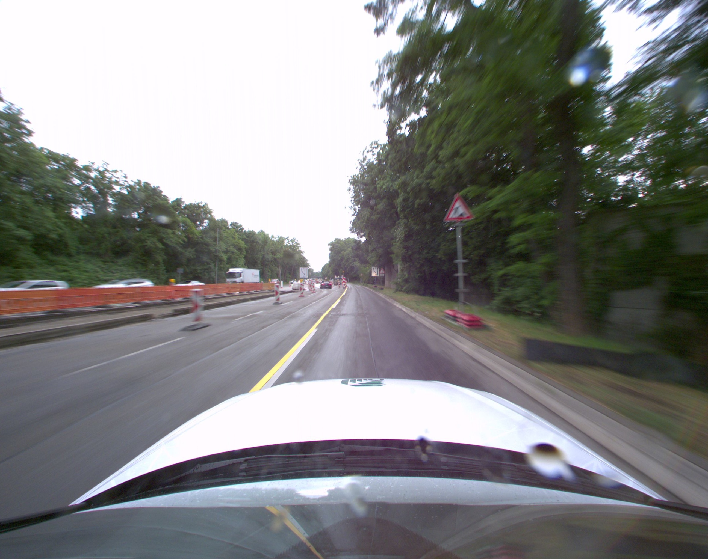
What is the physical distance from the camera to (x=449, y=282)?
22.1 meters

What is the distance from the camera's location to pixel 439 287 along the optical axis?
74.3ft

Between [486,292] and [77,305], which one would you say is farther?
[486,292]

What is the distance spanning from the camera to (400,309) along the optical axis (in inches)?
504

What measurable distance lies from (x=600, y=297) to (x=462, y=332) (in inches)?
205

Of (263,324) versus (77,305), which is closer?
(263,324)

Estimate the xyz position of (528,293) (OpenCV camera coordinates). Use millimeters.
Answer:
(6975, 645, 10917)

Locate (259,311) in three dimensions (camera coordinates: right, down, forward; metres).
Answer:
(-4.84, 1.60, 12.88)

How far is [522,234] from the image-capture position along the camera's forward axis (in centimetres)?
662

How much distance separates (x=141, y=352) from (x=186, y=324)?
3620 mm

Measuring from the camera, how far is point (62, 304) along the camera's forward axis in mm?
12267

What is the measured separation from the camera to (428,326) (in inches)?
323

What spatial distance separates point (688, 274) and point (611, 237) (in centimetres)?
190

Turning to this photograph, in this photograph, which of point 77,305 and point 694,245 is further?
point 77,305

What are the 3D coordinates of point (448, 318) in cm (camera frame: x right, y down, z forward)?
(277, 126, 824)

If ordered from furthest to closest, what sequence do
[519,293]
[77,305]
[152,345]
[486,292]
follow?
[486,292] > [77,305] > [519,293] > [152,345]

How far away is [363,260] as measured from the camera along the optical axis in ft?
224

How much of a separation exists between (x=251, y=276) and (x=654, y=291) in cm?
5251

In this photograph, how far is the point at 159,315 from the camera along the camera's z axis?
12.7 metres

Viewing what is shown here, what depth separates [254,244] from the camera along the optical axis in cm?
6369

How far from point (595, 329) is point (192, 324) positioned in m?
13.1

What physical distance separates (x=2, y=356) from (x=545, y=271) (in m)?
13.6

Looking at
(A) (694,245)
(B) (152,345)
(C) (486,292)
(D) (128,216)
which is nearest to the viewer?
(B) (152,345)
